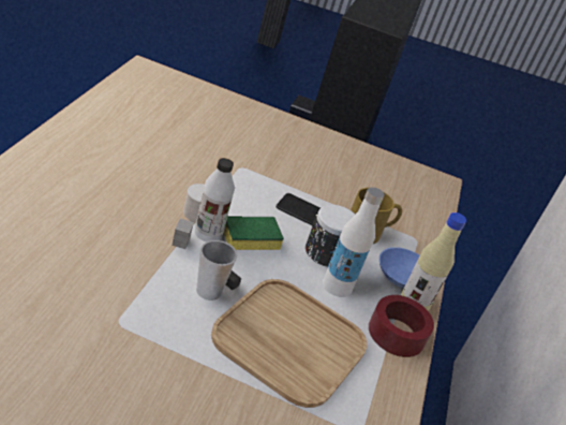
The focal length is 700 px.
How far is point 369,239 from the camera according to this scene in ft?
4.17

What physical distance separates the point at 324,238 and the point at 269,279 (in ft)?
0.45

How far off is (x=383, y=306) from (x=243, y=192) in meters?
0.43

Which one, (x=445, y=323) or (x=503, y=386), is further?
(x=445, y=323)

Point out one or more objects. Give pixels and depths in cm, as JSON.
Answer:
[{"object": "block", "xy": [182, 233], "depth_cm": 132.2}, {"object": "bottle", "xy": [353, 247], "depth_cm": 127.7}, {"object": "cup", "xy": [213, 273], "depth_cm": 120.4}, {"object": "bowl", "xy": [398, 264], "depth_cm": 146.7}]

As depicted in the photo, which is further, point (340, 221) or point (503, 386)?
point (503, 386)

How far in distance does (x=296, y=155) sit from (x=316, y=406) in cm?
74.5

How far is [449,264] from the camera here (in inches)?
50.19

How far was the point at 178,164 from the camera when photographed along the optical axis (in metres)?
1.56

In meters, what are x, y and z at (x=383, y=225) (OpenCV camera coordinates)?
(0.211, 0.028, 1.486)

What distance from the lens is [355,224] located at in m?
1.26

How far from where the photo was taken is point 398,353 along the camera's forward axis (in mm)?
1260

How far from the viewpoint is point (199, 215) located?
135.6 cm

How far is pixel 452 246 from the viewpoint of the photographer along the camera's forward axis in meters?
1.26

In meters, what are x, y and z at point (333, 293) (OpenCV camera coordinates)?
(0.097, 0.155, 1.346)

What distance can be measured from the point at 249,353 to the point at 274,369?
0.167ft

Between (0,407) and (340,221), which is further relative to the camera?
(340,221)

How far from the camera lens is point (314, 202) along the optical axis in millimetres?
1579
